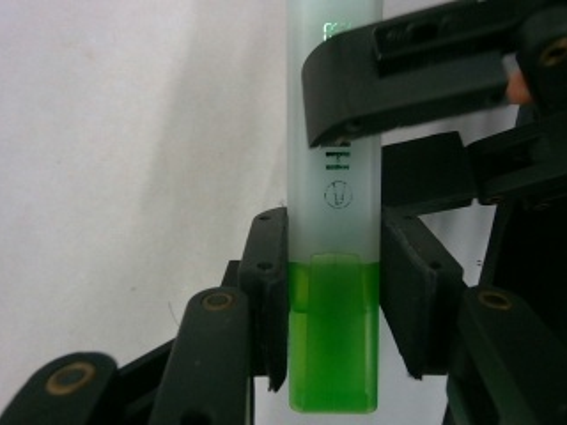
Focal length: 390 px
Operator: Could you check if the spot at pixel (172, 330) is closer to the camera than 0.2m?
Robot: Yes
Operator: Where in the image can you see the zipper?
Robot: Not in view
Operator: Point to a green highlighter, then give the depth in m.
Robot: (333, 220), 0.08m
Operator: Are the camera and the spot at pixel (314, 220) more than 0.11m apart?
Robot: No
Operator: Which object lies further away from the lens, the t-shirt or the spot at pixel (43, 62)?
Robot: T-shirt not found
